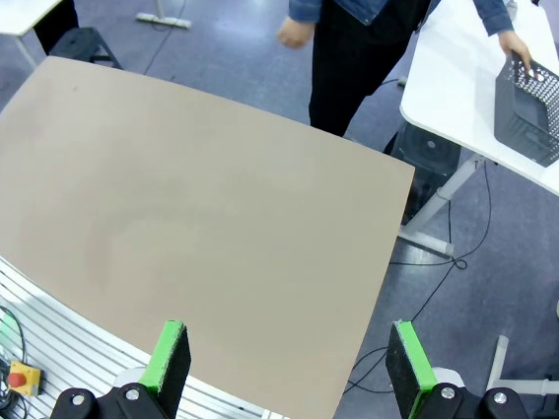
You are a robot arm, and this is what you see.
(1) Tell me how far into the scene the spot at pixel (207, 75) sits, measured from the camera.
A) 939 mm B) 2040 mm
Solution: B)
(2) Tell me how far into the scene the spot at pixel (456, 104) sits, measured from the camera.
A) 875 mm B) 1367 mm
Solution: A)
(3) Tell me how far into the scene the spot at pixel (49, 93) sits, measured from the camera.
A) 880 mm B) 1906 mm C) 4130 mm D) 406 mm
Solution: A)
(4) Tell me how far into the scene the spot at pixel (291, 250) sits, measured from the camera.
A) 699 mm B) 329 mm
Solution: A)
(5) Tell me how far into the scene the spot at pixel (278, 349) sits, measured from the camera.
A) 624 mm B) 1245 mm
Solution: A)
(6) Tell me how far into the scene the spot at pixel (542, 391) sits, measured from the camera.
A) 3875 mm B) 878 mm C) 1844 mm
Solution: B)
(7) How far apart are the spot at pixel (484, 211) and the spot at pixel (542, 391) in real space, point to point?
A) 1055 mm B) 726 mm
Solution: A)
(8) Is the spot at pixel (484, 211) less than 3000 mm away from where the picture was taken?
A) No B) Yes
Solution: B)
